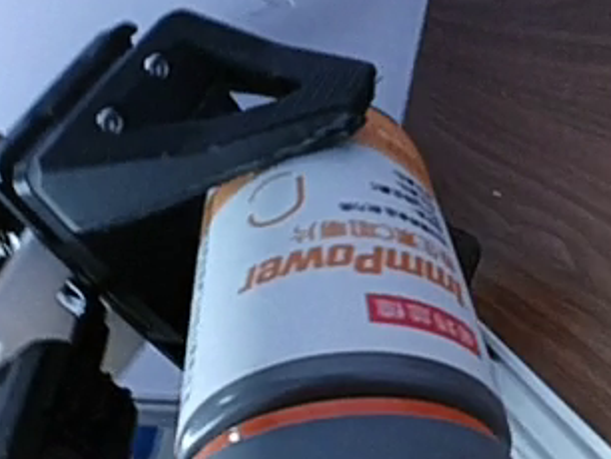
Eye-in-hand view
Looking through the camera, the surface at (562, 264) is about 0.448 metres away.
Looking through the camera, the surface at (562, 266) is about 0.448 metres away.
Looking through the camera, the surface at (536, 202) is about 0.483 metres away.
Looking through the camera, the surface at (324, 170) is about 0.126 metres away.
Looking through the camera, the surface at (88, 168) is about 0.147 metres away.
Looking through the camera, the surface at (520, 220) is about 0.501 metres away.
